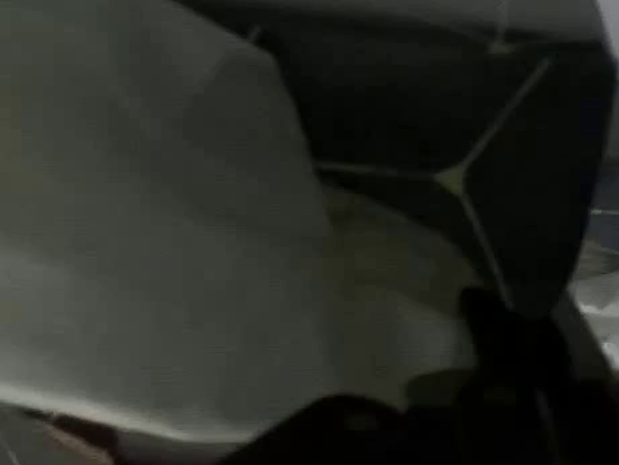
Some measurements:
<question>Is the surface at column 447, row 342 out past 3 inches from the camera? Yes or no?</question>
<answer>yes</answer>
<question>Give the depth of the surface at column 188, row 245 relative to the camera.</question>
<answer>5.9 inches</answer>
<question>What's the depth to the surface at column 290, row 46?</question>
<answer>6.3 inches</answer>
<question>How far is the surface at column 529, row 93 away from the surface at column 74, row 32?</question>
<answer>2.8 inches</answer>
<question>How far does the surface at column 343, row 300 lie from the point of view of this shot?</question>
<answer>6.3 inches</answer>
